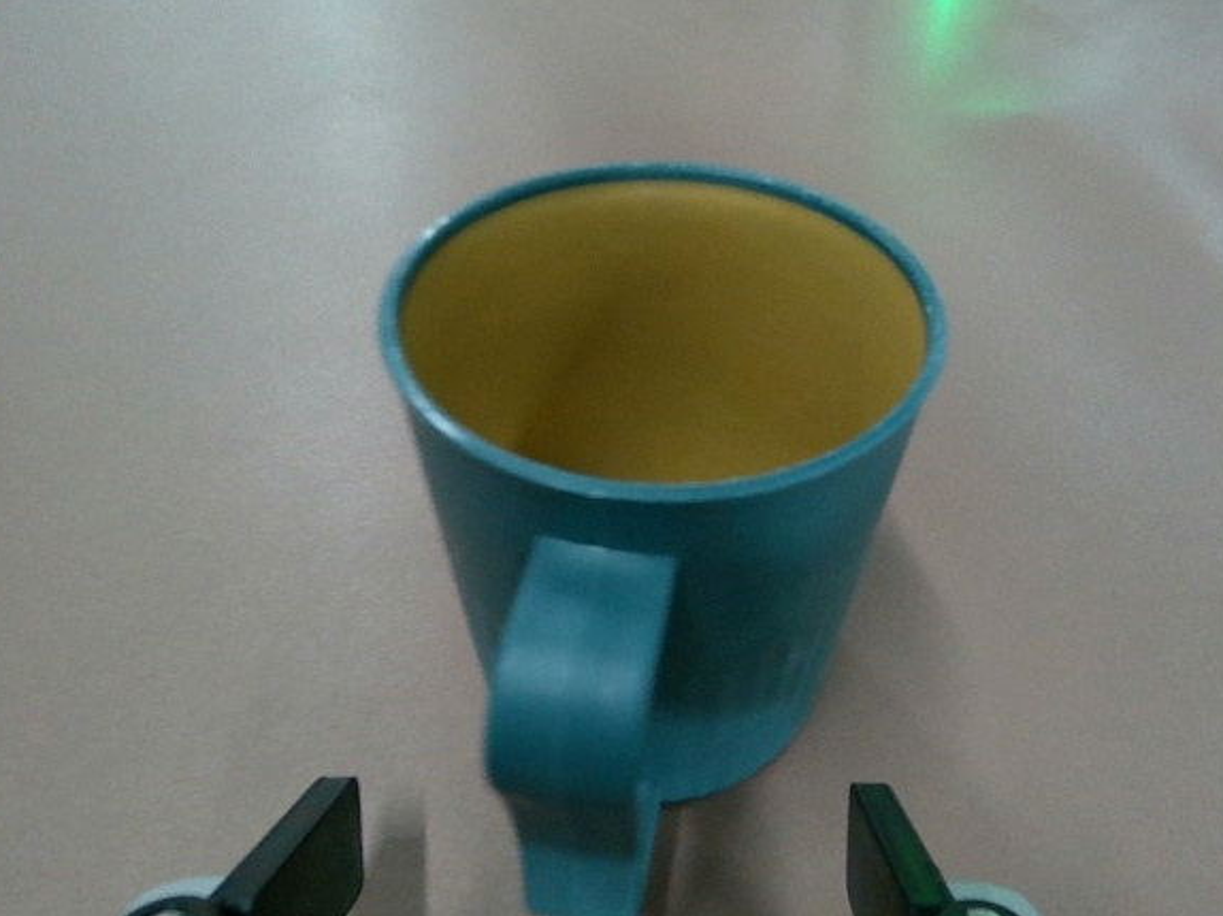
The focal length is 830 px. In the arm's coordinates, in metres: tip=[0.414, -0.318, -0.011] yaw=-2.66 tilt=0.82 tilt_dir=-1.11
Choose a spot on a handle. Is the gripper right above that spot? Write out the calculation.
Handle: at (576, 667)
Where the gripper would land: (608, 796)
Error right in the picture ≈ 0.000 m
Error up in the picture ≈ -0.017 m (measured in the arm's xy plane; from this camera angle, the point appears above the landing spot)
Picture right, in the arm's axes = (cos(yaw), sin(yaw)) = (cos(-2.66), sin(-2.66)) = (-0.886, -0.463)
Picture up, in the arm's axes = (-sin(yaw), cos(yaw)) = (0.463, -0.886)
Move = error right × picture right + error up × picture up = 0.000 × (-0.886, -0.463) + (-0.017) × (0.463, -0.886) = (-0.008, 0.015) m
Goal = tip + move = (0.414, -0.318) + (-0.008, 0.015) = (0.406, -0.303) m
Distance to move = √((-0.008)² + 0.015²) = 0.017 m
Lined up (within 0.02 m)? 0.017 < 0.02, so yes
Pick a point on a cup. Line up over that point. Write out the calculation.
Cup: at (665, 367)
Where the gripper would land: (608, 796)
Error right in the picture ≈ 0.011 m
Error up in the picture ≈ 0.067 m
Picture right, in the arm's axes = (cos(yaw), sin(yaw)) = (cos(-2.66), sin(-2.66)) = (-0.886, -0.463)
Picture up, in the arm's axes = (-sin(yaw), cos(yaw)) = (0.463, -0.886)
Move = error right × picture right + error up × picture up = 0.011 × (-0.886, -0.463) + 0.067 × (0.463, -0.886) = (0.021, -0.064) m
Goal = tip + move = (0.414, -0.318) + (0.021, -0.064) = (0.435, -0.382) m
Distance to move = √(0.021² + (-0.064)²) = 0.067 m
Lined up already (within 0.02 m)? 0.067 ≥ 0.02, so no
